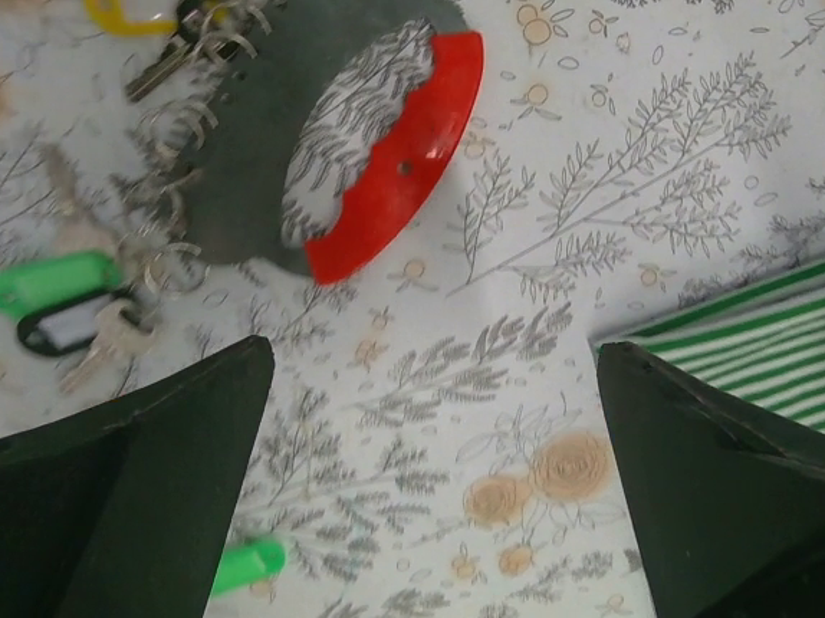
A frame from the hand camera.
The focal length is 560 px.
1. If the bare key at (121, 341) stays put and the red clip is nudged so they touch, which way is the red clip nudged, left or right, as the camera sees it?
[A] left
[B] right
[A]
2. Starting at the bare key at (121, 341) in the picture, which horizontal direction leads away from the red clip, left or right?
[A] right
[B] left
[B]
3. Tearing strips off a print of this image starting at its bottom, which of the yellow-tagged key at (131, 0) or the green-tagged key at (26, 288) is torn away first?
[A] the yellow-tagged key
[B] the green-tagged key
[B]
